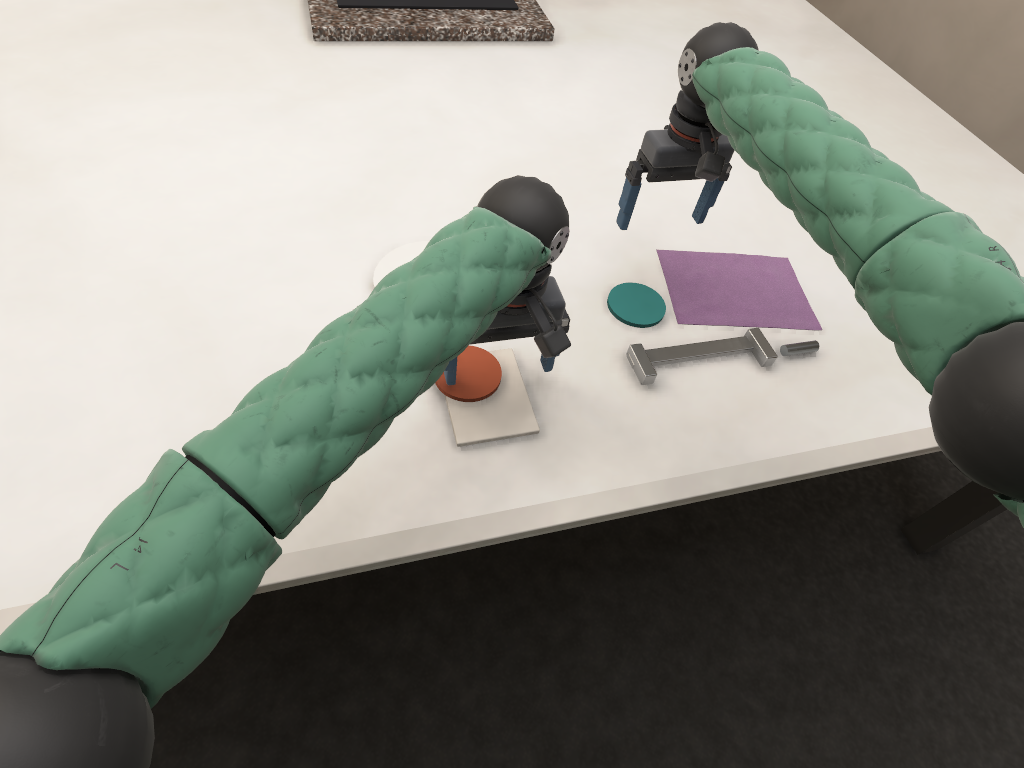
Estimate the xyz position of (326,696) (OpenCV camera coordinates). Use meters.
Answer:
(-0.362, 0.609, 1.177)

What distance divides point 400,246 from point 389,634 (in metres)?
0.82

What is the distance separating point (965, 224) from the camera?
0.46 m

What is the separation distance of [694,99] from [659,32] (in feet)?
3.06

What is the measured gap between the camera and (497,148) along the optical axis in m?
1.08

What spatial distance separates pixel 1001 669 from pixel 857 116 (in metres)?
1.27

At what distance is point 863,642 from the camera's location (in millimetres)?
1362

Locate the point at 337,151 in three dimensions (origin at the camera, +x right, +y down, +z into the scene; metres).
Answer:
(-0.294, -0.391, 1.016)

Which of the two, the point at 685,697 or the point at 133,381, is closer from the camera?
the point at 133,381

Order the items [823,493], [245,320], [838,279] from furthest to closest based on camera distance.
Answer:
1. [823,493]
2. [838,279]
3. [245,320]

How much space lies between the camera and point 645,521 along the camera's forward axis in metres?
1.48

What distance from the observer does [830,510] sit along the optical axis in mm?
1563

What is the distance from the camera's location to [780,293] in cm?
92.1

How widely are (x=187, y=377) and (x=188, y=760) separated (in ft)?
2.67

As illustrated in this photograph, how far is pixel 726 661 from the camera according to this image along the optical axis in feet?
4.27

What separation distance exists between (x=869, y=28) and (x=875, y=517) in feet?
5.83

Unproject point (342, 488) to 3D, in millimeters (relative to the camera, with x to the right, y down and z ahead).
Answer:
(-181, 112, 646)

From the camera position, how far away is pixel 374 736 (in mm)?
1146

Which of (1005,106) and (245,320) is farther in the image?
(1005,106)

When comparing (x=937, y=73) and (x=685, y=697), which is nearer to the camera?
(x=685, y=697)

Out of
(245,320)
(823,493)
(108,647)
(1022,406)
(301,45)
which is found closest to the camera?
(108,647)

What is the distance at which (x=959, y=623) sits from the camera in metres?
1.42

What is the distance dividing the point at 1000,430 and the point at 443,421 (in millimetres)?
512
